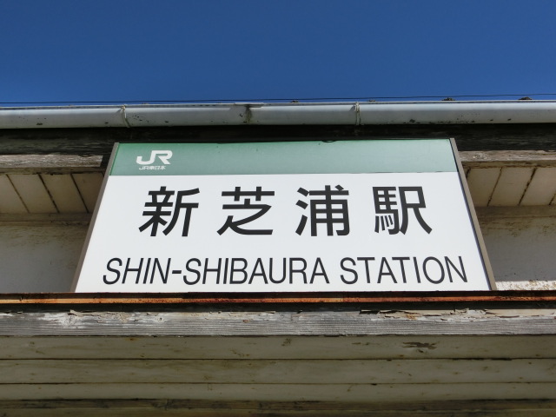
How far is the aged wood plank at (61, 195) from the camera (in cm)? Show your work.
Edge pixels: (41, 174), (85, 212)
Real size ~ 31.7 cm
Apparent size = sqrt((85 - 41)**2 + (212 - 174)**2) = 58 px
Focal length ~ 550 px
Distance = focal length * real size / apparent size = 550 * 31.7 / 58 = 300.6 cm
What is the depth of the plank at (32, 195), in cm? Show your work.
Edge pixels: (8, 175), (56, 212)
Real size ~ 33.2 cm
Apparent size = sqrt((56 - 8)**2 + (212 - 175)**2) = 61 px
Distance = focal length * real size / apparent size = 550 * 33.2 / 61 = 299.3 cm
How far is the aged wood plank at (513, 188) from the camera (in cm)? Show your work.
Edge pixels: (489, 205), (533, 168)
Real size ~ 30.4 cm
Apparent size = sqrt((533 - 489)**2 + (205 - 168)**2) = 57 px
Distance = focal length * real size / apparent size = 550 * 30.4 / 57 = 293.3 cm
